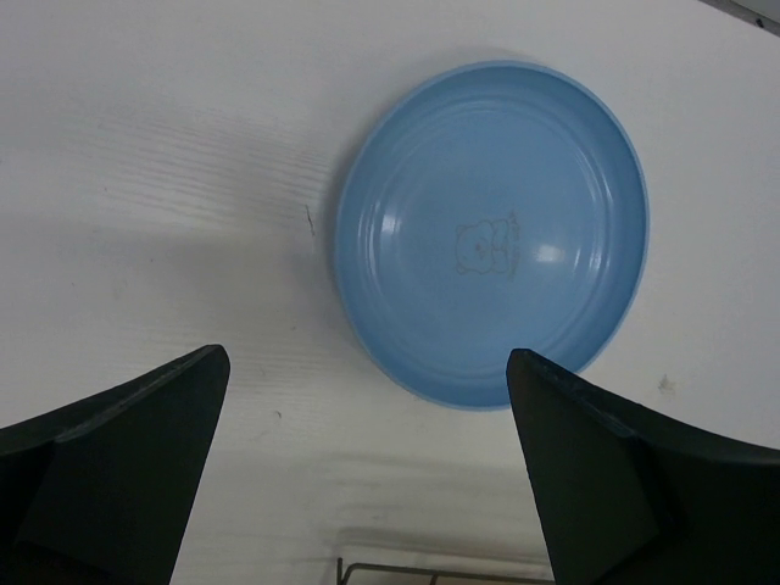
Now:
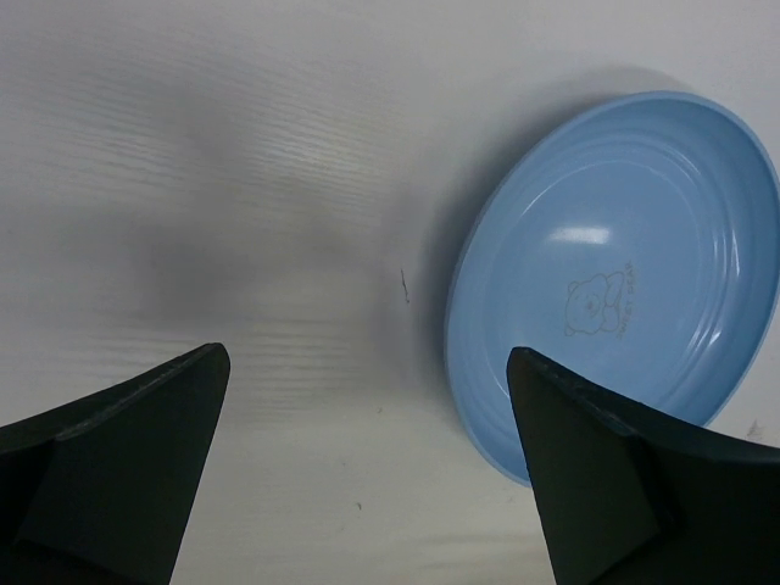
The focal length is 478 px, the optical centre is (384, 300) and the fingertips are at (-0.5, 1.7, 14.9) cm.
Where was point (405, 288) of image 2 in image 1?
[310, 222]
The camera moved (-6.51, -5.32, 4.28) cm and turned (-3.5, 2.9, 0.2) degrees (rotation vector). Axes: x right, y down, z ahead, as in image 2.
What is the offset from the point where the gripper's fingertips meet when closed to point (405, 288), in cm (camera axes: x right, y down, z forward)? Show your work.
Match in image 1: (310, 222)
Lens distortion: small
Corrected for the turn = (310, 222) rotated by (3.5, -2.9, -0.2) degrees = (284, 191)
Disparity in x = 284 - 405 = -121 px
Pixels from centre = 284 - 384 = -100 px
Depth = (focal length * move right - pixels from centre * move ahead) / disparity = (478 * (-6.51) - (-100) * 4.28) / (-121) = (-3111.78 - (-428)) / (-121) = -2683.78 / (-121) = 22.2 cm
Right of the camera = (x - centre x) * depth / focal length = (405 - 384) * 22.2 / 478 = 1.0 cm
Down from the camera = (y - centre y) * depth / focal length = (288 - 300) * 22.2 / 478 = -0.6 cm
From the fingertips = (right, down, depth) - fingertips = (1.0, -0.6, 22.2) - (-0.5, 1.7, 14.9) = (1.5, -2.3, 7.3) cm
Is that point where the fingertips would close? no
